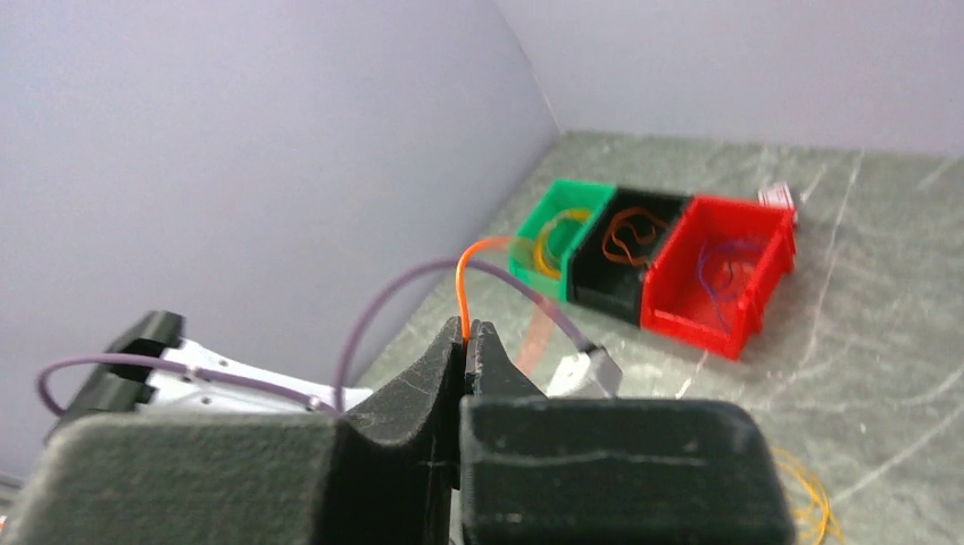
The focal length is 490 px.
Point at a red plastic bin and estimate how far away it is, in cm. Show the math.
Pixel: (731, 237)
Endpoints: (693, 344), (744, 201)
Span in pixels = sqrt((744 - 693)^2 + (344 - 201)^2) = 152 px
Actual span ≈ 18.2 cm
Depth = focal length * actual span / span in pixels = 490 * 18.2 / 152 = 58.7 cm
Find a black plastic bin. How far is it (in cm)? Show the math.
Pixel: (604, 278)
Endpoints: (597, 310), (646, 191)
Span in pixels = sqrt((646 - 597)^2 + (310 - 191)^2) = 129 px
Actual span ≈ 18.2 cm
Depth = focal length * actual span / span in pixels = 490 * 18.2 / 129 = 69.1 cm
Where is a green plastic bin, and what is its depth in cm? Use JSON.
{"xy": [571, 193], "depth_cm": 79.0}
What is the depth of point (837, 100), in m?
0.612
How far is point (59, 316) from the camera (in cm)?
61.5
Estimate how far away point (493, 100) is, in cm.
93.9
